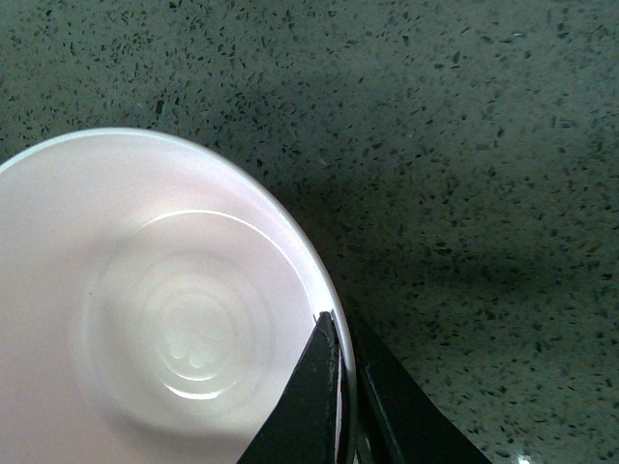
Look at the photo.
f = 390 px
How far is the spot at pixel [180, 273] from me, looking through this camera? Roughly is fine. Answer: approx. 13 centimeters
What's the camera's distance to the spot at pixel [361, 385]? Roughly is fine. Answer: approx. 8 centimeters
What is the depth value of the spot at pixel [101, 228]? Roughly is fine. Answer: approx. 13 centimeters
